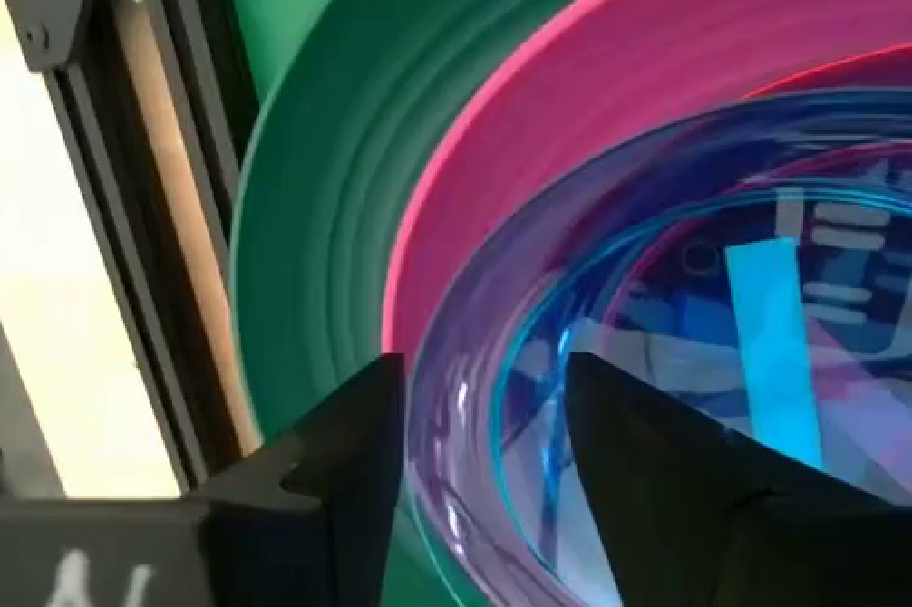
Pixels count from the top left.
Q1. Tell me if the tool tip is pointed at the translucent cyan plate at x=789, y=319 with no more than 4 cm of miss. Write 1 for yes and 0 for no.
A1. 0

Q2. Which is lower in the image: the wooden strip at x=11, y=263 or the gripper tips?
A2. the gripper tips

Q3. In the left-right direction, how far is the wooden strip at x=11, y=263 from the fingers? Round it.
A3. 20 cm left

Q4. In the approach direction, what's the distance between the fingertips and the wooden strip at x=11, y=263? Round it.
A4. about 16 cm

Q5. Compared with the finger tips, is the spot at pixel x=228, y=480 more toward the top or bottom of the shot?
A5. bottom

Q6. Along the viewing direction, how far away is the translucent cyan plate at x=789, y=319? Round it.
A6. about 12 cm

